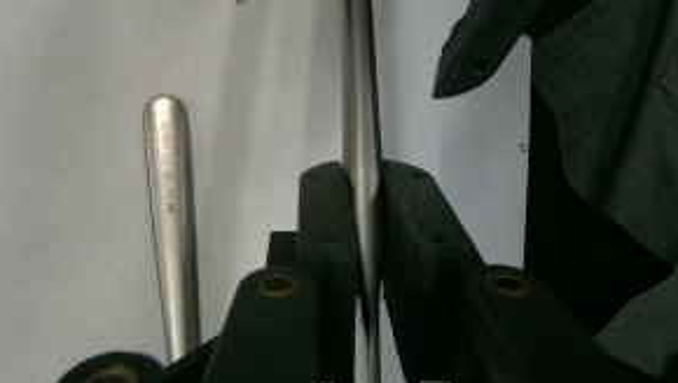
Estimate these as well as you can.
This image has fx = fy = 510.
what is distance of the point at [127, 190] to the camera 15.9 cm
which of the point at [599, 113] and the point at [148, 276] does the camera see from farther away The point at [599, 113]
distance camera the point at [204, 239] 16.0 cm
So how far away from us is the point at [267, 190] in this picture? 16.3 cm
is the point at [209, 59] closer than 8.6 cm to the camera No
Given 10 cm, is the point at [17, 187] nearer the camera than that? No
